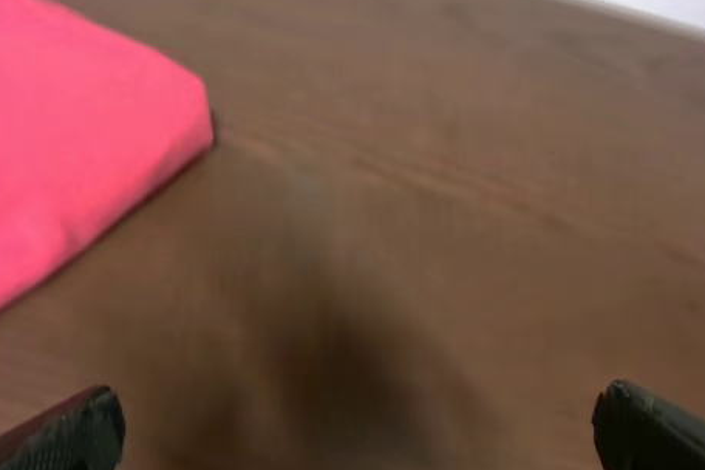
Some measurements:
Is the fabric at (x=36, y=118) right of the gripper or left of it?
left
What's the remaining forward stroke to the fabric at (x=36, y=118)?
152 millimetres
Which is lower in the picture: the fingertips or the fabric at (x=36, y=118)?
the fingertips
